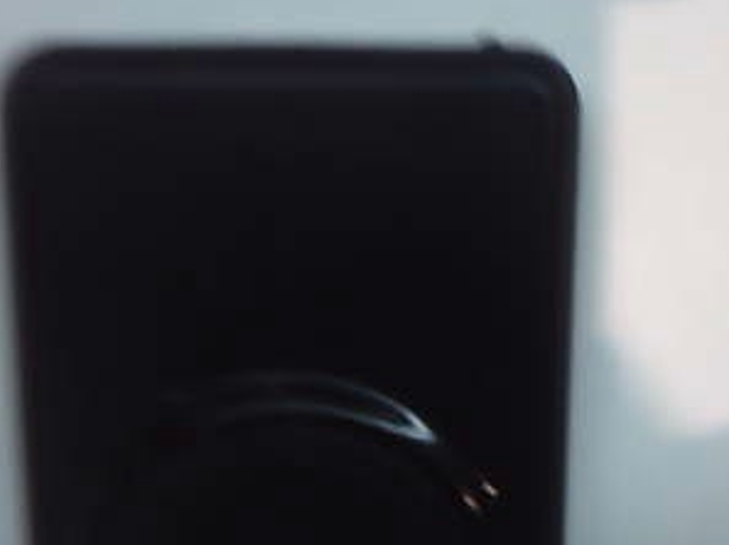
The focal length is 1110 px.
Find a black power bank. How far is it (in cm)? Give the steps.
Position in the image: (293, 254)
Opposite edges: (30, 521), (560, 521)
Span in the image = 560 - 30 = 530 px
True span: about 6.7 cm
Depth = focal length * true span / span in the image = 1110 * 6.7 / 530 = 14.0 cm
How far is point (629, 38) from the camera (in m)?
0.146
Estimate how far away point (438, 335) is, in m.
0.137
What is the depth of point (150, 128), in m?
0.131
